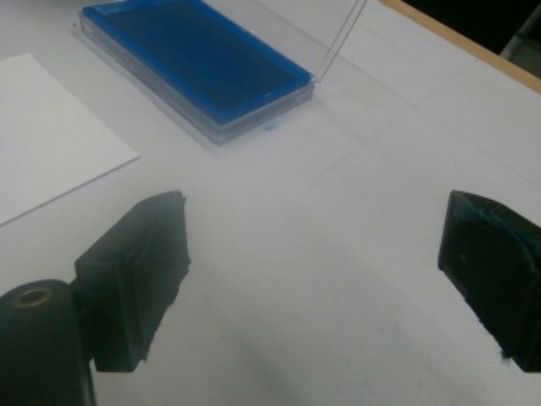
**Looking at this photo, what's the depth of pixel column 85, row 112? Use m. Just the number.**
0.203

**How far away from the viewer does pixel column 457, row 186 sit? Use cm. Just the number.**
22.8

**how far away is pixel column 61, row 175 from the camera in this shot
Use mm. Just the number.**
174

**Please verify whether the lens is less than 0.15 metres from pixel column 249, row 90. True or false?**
false

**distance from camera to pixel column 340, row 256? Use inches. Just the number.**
6.9

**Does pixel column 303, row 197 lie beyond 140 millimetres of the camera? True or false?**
true

